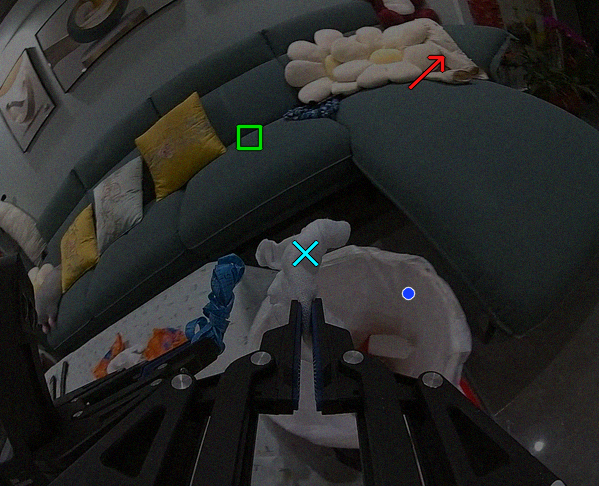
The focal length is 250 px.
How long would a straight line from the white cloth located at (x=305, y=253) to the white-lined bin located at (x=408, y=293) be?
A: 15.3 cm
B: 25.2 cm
B
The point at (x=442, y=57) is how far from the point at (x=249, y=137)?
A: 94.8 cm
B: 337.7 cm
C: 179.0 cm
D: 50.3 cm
A
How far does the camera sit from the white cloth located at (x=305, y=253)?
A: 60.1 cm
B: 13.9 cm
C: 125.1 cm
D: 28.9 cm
B
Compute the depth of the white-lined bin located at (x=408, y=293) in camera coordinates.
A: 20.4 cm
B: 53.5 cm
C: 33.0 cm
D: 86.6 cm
C
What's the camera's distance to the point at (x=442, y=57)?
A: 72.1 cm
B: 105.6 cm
A
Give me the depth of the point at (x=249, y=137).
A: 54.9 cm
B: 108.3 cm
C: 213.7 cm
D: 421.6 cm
B
